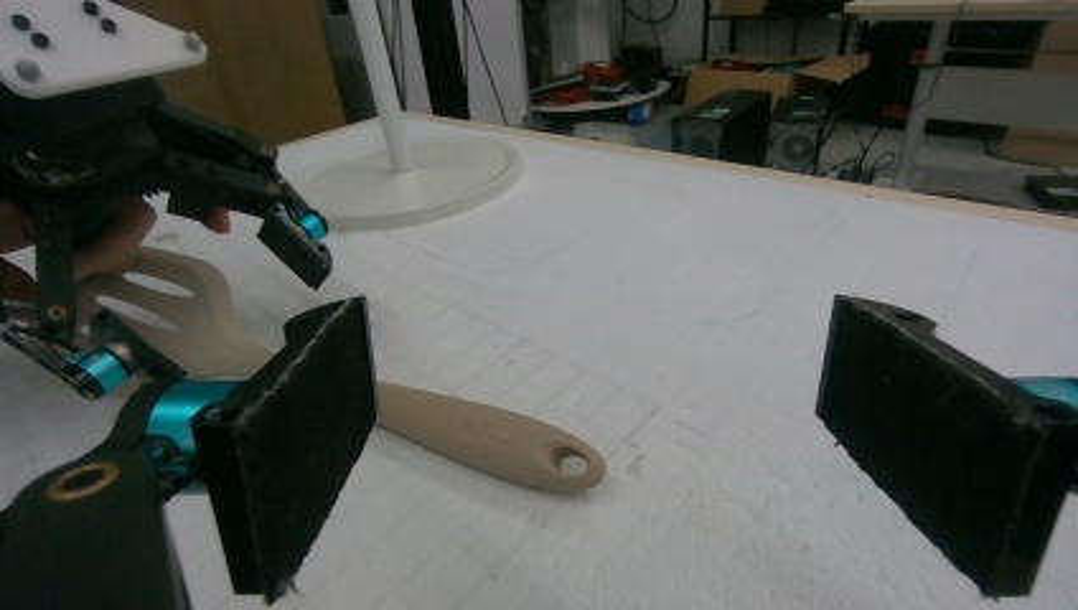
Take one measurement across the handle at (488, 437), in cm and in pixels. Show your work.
True span ≈ 2.2 cm
Opposite edges: (478, 467), (498, 409)
Apparent span = √((498 − 478)² + (467 − 409)²) = 61 px
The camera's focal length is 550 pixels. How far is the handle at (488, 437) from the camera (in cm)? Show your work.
Depth = focal length × true span ÷ apparent span = 550 × 2.2 ÷ 61 = 19.8 cm
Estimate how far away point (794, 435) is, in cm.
20.8
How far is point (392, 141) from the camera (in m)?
0.477
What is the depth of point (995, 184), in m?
1.868
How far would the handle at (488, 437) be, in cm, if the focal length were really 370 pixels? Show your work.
Depth = focal length × true span ÷ apparent span = 370 × 2.2 ÷ 61 = 13.3 cm
